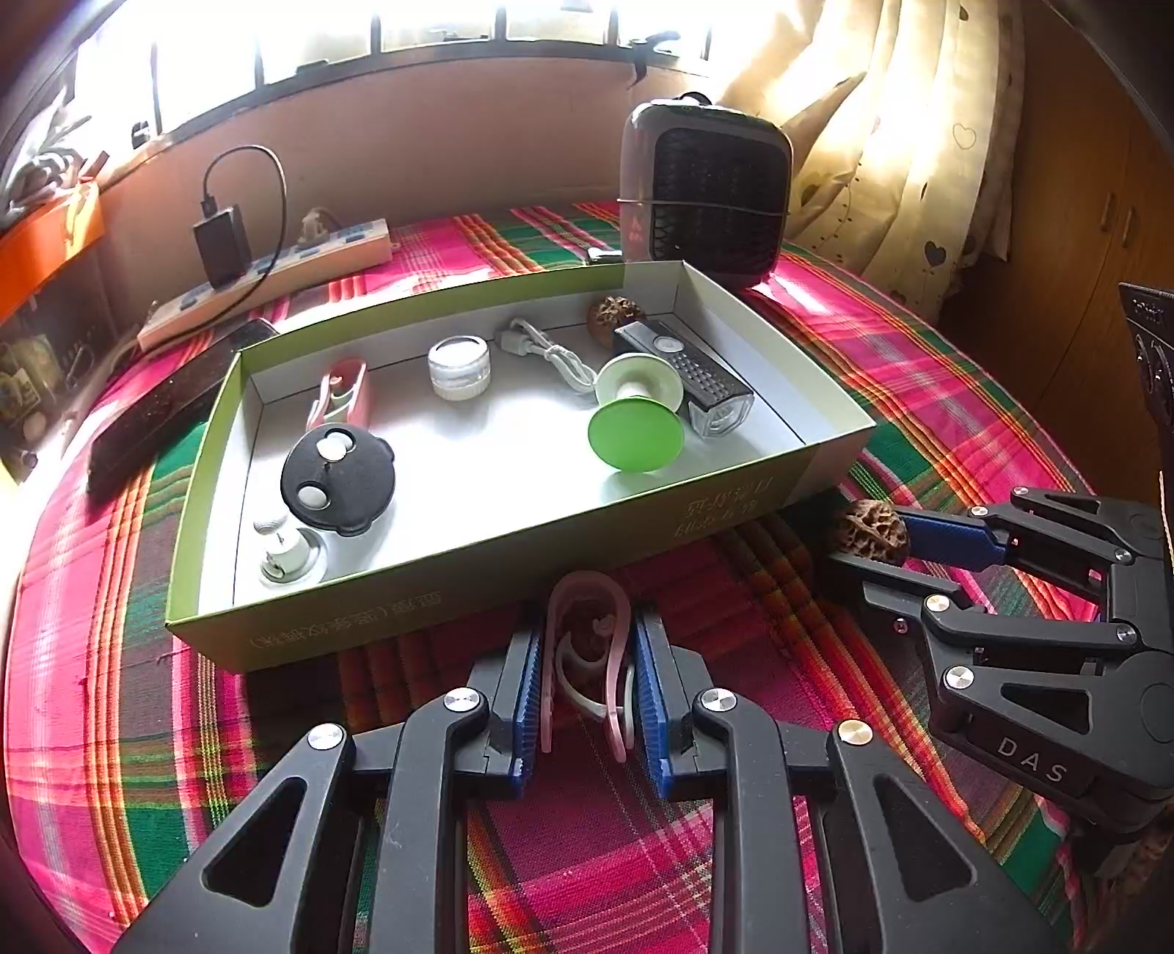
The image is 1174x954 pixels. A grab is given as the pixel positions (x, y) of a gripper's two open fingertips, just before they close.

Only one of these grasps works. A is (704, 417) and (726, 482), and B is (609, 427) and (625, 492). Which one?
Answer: B

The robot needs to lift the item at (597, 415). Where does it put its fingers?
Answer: [[574, 427], [698, 487]]

